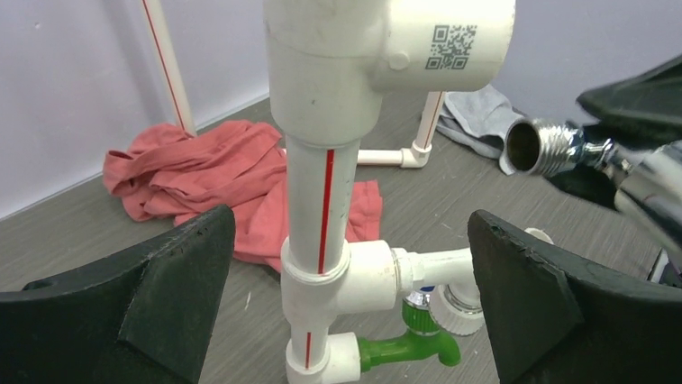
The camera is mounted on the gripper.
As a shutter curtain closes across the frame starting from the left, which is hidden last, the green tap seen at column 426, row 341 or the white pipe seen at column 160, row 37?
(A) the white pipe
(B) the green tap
B
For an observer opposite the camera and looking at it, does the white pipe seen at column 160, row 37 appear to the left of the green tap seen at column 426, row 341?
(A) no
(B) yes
A
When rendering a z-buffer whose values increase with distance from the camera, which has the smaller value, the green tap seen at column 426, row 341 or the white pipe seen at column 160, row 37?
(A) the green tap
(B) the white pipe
A
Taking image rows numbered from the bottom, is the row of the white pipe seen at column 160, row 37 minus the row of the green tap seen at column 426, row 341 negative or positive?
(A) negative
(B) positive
B
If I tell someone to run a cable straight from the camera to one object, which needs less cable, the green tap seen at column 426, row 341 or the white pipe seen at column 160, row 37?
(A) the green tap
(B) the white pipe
A
